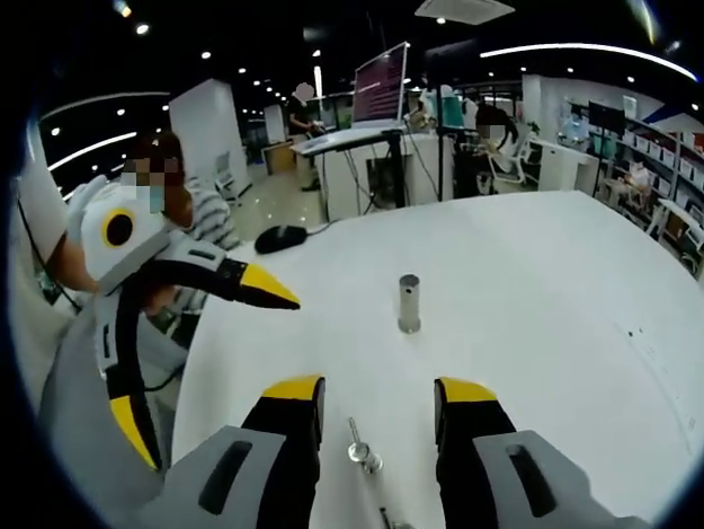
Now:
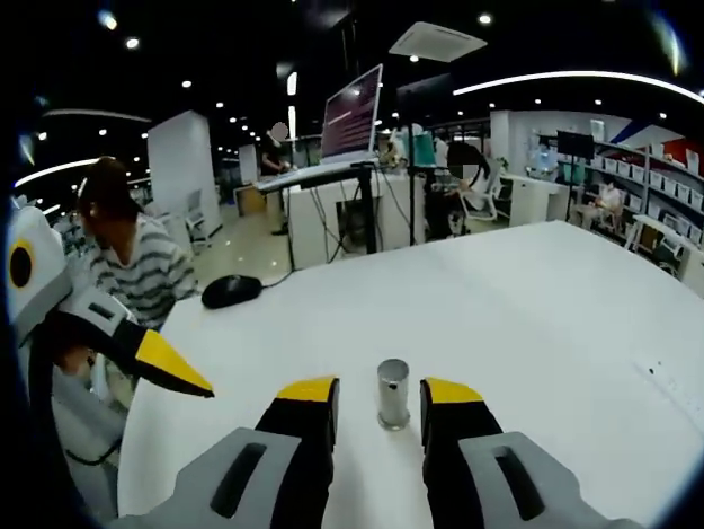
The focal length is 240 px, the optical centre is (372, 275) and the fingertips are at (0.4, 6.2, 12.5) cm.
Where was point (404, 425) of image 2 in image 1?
[417, 329]
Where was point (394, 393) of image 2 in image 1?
[409, 297]
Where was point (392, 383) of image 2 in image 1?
[408, 288]
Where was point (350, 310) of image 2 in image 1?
[382, 253]
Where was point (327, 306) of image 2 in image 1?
[362, 249]
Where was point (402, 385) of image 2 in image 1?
[415, 290]
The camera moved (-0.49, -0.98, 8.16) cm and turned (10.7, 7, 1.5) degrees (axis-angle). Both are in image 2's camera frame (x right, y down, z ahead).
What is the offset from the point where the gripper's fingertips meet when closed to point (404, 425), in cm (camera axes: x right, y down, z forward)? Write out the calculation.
In image 1: (417, 329)
Lens distortion: too large to triangulate
Depth ≈ 15.7 cm
Right of the camera ≈ 2.5 cm
Down from the camera ≈ 11.5 cm
From the fingertips = (right, down, depth) − fingertips = (2.5, 11.5, 15.7) − (0.4, 6.2, 12.5) = (2.1, 5.3, 3.2) cm
Would the fingertips close on that exact spot? no
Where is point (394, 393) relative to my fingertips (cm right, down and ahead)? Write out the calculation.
In image 1: (409, 297)
Lens distortion: too large to triangulate
Depth ≈ 13.3 cm
Right of the camera ≈ 1.4 cm
Down from the camera ≈ 7.1 cm
From the fingertips = (right, down, depth) − fingertips = (1.4, 7.1, 13.3) − (0.4, 6.2, 12.5) = (1.0, 0.9, 0.8) cm
Would the fingertips close on that exact spot? maybe
